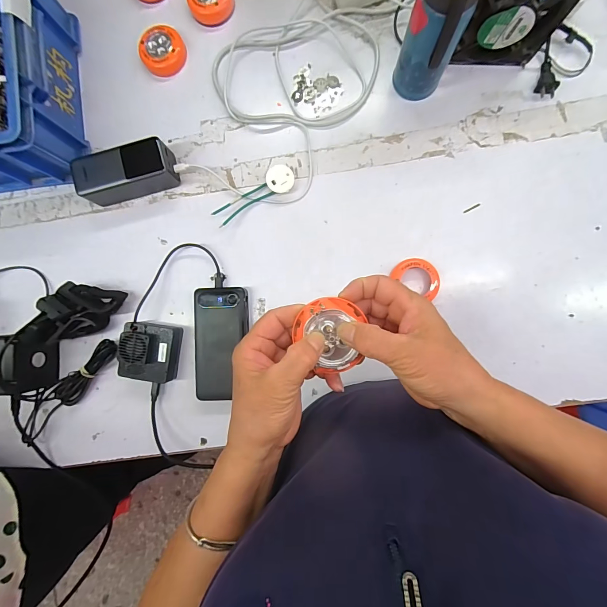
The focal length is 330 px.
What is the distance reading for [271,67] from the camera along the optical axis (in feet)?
1.588

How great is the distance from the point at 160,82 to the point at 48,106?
0.522 ft

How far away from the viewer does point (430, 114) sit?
0.466 meters

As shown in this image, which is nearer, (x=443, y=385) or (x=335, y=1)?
(x=443, y=385)

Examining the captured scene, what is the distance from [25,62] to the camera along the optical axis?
39.6 centimetres

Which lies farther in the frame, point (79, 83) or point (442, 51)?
point (79, 83)

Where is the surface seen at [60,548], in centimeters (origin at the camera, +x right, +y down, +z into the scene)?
(-35.1, 35.4, 47.3)

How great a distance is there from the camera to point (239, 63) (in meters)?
0.486

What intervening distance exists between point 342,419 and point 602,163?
1.641ft

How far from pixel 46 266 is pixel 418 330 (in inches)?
22.10

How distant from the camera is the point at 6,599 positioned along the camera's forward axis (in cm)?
39.5

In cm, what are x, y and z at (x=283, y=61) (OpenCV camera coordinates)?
(-3.0, -36.1, 48.4)

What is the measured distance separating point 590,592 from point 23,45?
69.0 cm

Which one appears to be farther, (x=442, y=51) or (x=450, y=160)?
(x=450, y=160)

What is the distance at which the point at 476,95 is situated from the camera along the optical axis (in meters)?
0.461

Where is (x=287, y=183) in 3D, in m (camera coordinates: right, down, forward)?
(-0.023, -0.171, 0.462)

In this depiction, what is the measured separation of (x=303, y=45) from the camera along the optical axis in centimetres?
48.3

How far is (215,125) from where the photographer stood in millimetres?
490

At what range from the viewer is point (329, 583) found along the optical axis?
18.0 centimetres

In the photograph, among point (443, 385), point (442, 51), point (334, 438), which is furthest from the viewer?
point (442, 51)

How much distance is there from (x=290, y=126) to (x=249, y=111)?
0.067 meters

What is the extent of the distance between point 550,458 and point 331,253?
13.18 inches

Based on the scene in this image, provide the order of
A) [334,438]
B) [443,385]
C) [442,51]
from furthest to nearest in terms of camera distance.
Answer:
1. [442,51]
2. [334,438]
3. [443,385]
